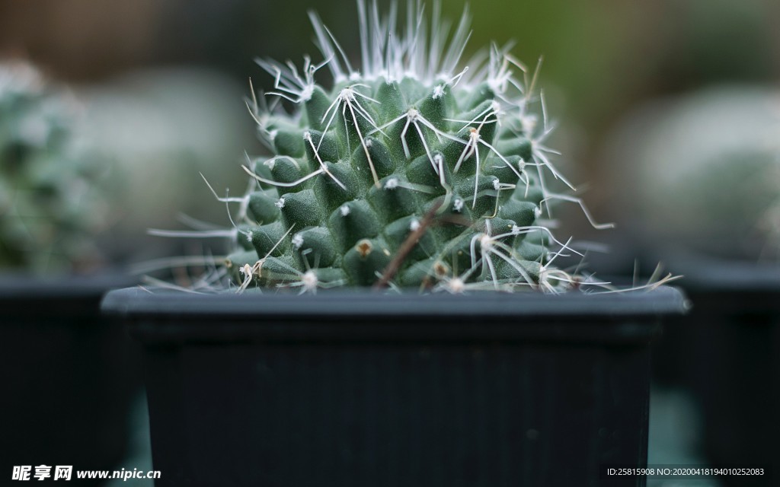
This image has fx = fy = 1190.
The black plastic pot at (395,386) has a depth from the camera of 14.5 centimetres.
